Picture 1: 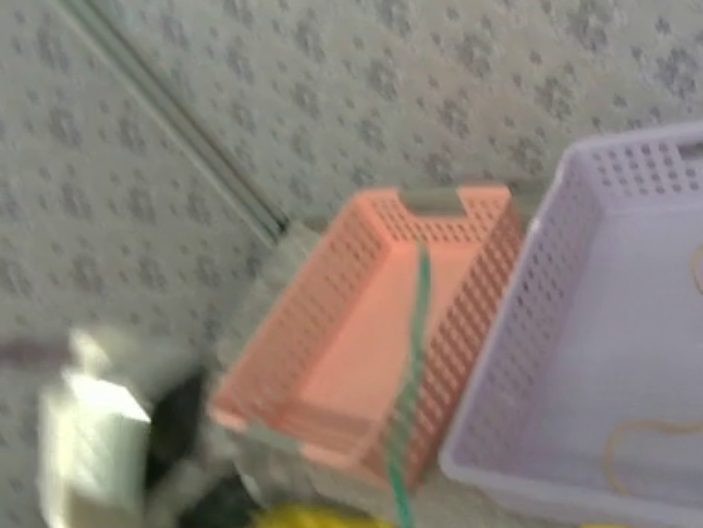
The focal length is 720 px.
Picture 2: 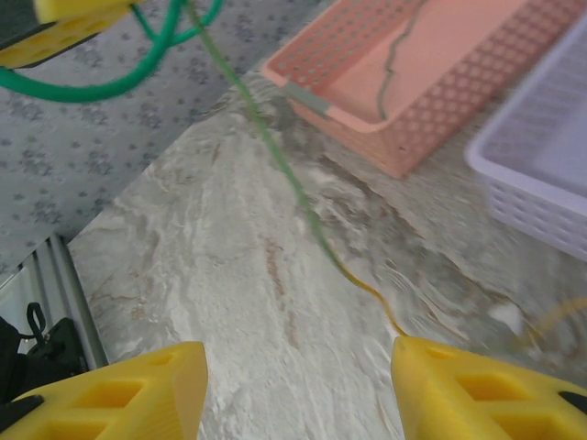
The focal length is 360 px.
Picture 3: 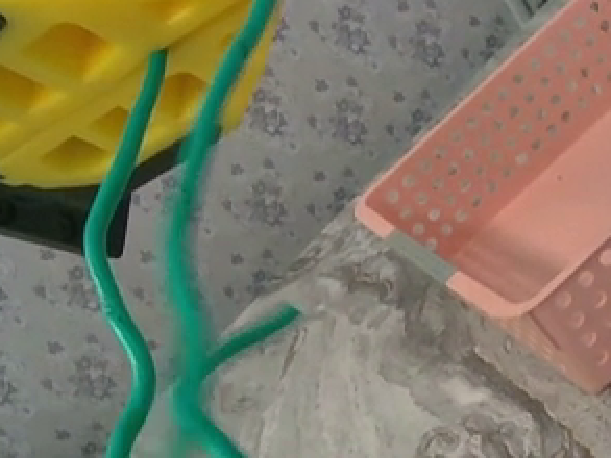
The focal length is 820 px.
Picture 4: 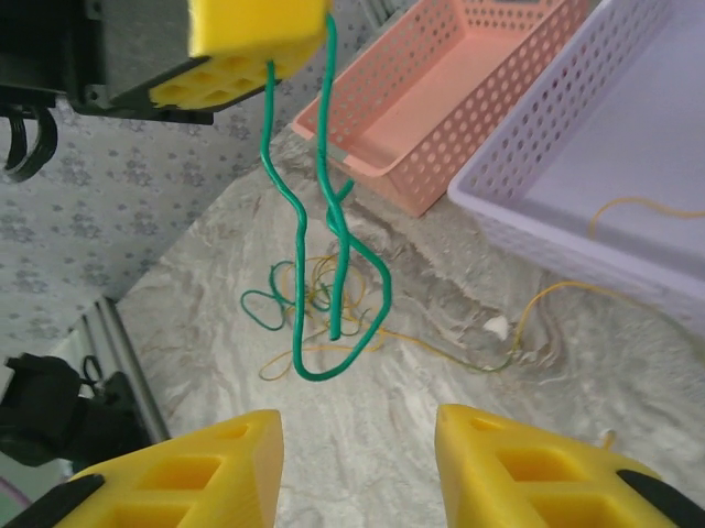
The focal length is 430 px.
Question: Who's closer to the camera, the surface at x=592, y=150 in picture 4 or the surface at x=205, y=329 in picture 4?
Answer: It's the surface at x=592, y=150 in picture 4.

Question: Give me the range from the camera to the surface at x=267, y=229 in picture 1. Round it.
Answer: Close to 105 cm.

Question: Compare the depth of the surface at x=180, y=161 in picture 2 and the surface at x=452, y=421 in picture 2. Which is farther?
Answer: That would be the surface at x=180, y=161 in picture 2.

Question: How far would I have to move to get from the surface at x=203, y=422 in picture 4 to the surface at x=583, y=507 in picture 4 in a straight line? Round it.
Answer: Approximately 45 cm.

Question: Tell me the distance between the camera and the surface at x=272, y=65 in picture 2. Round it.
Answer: The surface at x=272, y=65 in picture 2 sits about 42 cm away.

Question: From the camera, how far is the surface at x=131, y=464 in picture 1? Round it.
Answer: It's about 21 cm away.

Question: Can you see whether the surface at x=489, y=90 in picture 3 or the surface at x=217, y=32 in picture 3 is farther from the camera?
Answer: The surface at x=489, y=90 in picture 3 lies farther out.

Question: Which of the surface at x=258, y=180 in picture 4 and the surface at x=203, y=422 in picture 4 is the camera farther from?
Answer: the surface at x=258, y=180 in picture 4

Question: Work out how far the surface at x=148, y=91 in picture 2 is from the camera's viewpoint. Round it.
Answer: Approximately 59 cm.

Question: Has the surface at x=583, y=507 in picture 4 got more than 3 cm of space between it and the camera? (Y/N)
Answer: Y

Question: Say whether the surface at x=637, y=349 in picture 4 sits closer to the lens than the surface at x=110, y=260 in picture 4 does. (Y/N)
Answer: Y

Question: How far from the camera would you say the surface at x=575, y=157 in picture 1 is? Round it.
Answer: The depth is 64 cm.

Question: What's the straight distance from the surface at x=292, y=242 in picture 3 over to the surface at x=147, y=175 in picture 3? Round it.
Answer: The distance is about 67 cm.

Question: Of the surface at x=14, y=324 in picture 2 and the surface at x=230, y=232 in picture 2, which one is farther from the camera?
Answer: The surface at x=14, y=324 in picture 2 is farther.

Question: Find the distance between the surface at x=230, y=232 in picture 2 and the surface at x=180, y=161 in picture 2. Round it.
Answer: Looks like 19 cm.

